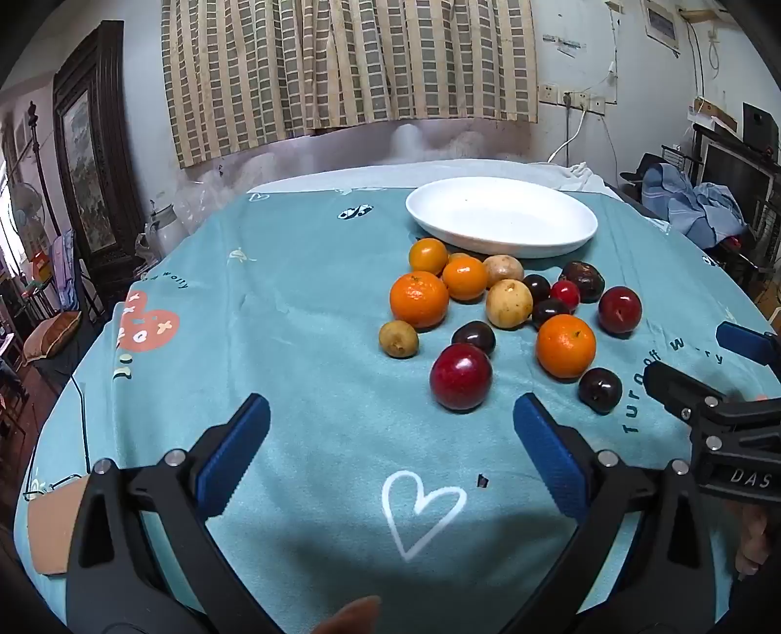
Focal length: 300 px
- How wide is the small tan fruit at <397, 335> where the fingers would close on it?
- Looks like 27 mm.
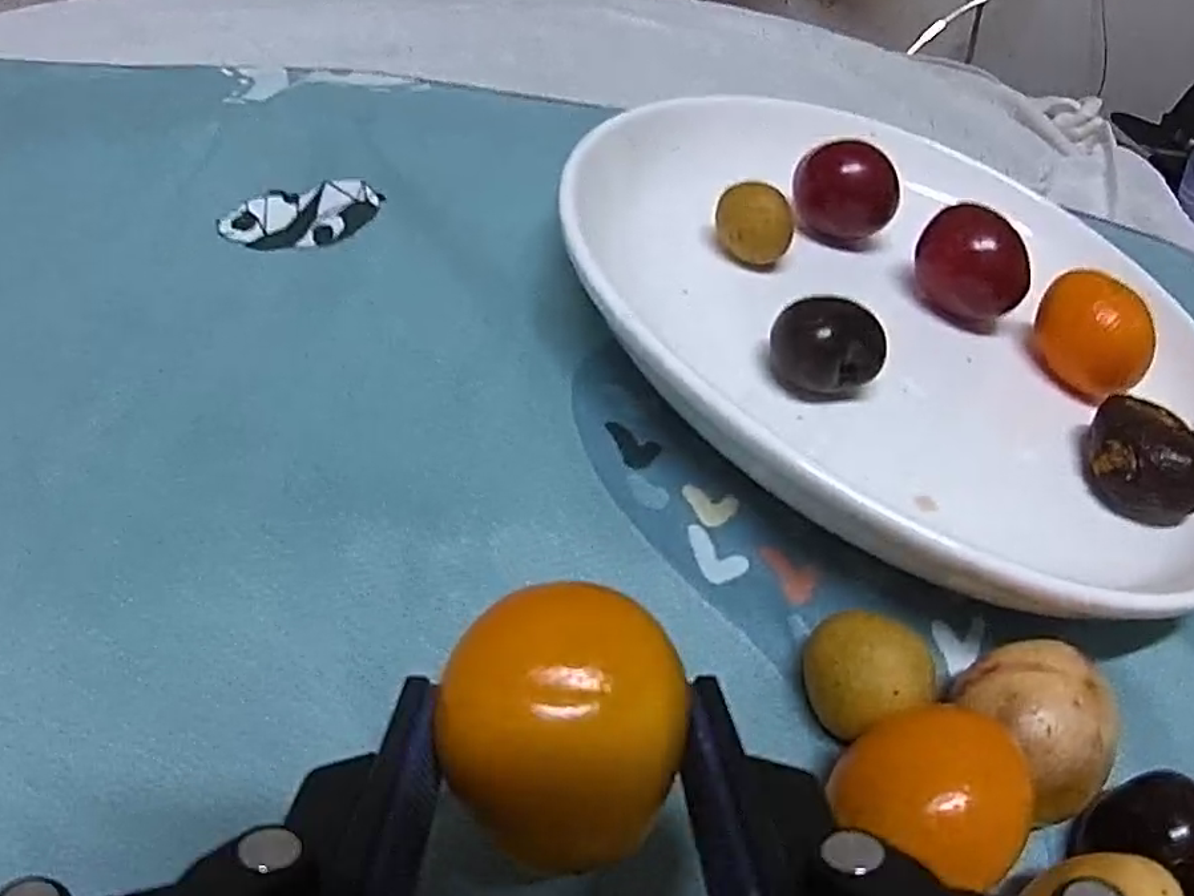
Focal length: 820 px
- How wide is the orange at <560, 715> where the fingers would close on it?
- Looks like 34 mm.
